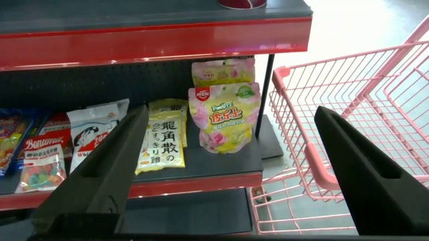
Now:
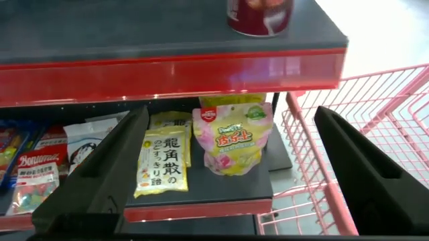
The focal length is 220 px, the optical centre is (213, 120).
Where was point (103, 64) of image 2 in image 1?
[116, 31]
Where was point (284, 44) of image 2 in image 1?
[261, 14]
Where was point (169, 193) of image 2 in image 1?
[167, 169]
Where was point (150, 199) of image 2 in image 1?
[150, 175]
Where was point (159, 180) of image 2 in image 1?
[158, 158]
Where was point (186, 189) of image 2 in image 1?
[183, 165]
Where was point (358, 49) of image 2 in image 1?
[345, 45]
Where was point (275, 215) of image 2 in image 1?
[268, 198]
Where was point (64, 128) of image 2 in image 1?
[67, 113]
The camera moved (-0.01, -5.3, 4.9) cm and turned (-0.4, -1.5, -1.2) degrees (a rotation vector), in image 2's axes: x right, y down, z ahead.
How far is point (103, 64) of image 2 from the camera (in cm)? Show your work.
Match in image 1: (116, 31)
Lens distortion: small
With the camera's turn undone = (116, 31) rotated by (0.4, 1.5, 1.2) degrees = (124, 28)
Disparity in y = 28 − 64 = -36 px
Pixels from centre = 28 − 120 = -92 px
Depth = (focal length × move down − pixels from centre × move ahead) ÷ disparity = (220 × (-5.3) − (-92) × 4.9) ÷ (-36) = (-1166 − (-450.8)) ÷ (-36) = -715.2 ÷ (-36) = 19.9 cm
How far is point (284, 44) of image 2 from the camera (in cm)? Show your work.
Match in image 1: (261, 14)
Lens distortion: small
With the camera's turn undone = (261, 14) rotated by (0.4, 1.5, 1.2) degrees = (269, 13)
Disparity in y = 13 − 44 = -31 px
Pixels from centre = 13 − 120 = -107 px
Depth = (focal length × move down − pixels from centre × move ahead) ÷ disparity = (220 × (-5.3) − (-107) × 4.9) ÷ (-31) = (-1166 − (-524.3)) ÷ (-31) = -641.7 ÷ (-31) = 20.7 cm
